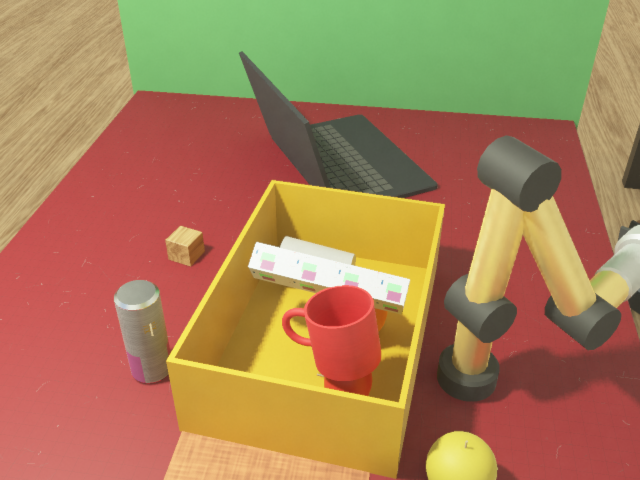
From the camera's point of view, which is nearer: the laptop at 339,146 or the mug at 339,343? mug
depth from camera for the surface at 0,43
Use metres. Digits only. 4.03
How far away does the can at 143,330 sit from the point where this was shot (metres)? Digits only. 0.82
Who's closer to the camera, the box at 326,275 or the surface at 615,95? box at 326,275
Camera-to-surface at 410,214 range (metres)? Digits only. 1.01
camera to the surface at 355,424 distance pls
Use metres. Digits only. 0.73
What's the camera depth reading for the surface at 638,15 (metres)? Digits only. 4.43
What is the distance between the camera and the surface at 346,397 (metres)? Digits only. 0.71
